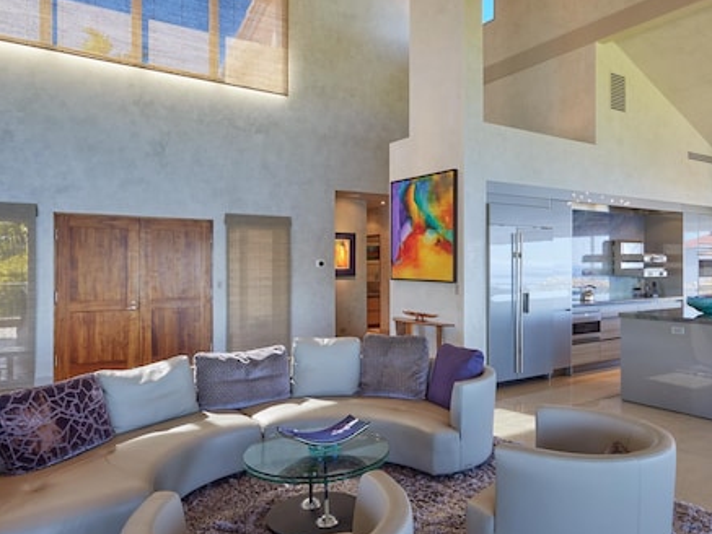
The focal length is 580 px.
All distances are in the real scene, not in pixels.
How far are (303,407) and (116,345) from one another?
417 cm

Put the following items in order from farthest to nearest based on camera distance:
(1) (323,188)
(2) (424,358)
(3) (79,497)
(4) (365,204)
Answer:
(4) (365,204)
(1) (323,188)
(2) (424,358)
(3) (79,497)

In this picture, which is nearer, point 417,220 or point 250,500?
point 250,500

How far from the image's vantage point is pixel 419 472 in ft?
12.8

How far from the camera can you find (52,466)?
3.31 meters

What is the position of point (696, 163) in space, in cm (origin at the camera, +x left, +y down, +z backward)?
(-547, -166, -873)

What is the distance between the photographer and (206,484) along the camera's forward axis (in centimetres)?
381

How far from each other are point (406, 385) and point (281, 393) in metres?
0.99

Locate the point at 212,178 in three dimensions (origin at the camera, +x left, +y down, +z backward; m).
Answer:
(1.92, -1.21, -8.09)

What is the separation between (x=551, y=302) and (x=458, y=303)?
4.84 ft

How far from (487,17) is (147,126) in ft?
17.5

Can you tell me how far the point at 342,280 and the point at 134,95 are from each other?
14.6ft

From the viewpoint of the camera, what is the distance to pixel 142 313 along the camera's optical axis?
7.69 m

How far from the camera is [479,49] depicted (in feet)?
20.6

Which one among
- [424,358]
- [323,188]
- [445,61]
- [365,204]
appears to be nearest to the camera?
[424,358]

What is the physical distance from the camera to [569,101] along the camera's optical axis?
7673mm

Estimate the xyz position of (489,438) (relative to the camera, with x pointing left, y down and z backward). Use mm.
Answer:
(-962, 1232, -4056)

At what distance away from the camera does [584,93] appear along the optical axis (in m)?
7.49

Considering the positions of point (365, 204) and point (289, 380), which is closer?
point (289, 380)

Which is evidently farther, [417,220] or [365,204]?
[365,204]

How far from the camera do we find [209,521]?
3.32 meters

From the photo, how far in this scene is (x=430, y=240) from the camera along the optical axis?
6.63 metres

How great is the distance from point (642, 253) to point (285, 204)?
563 centimetres
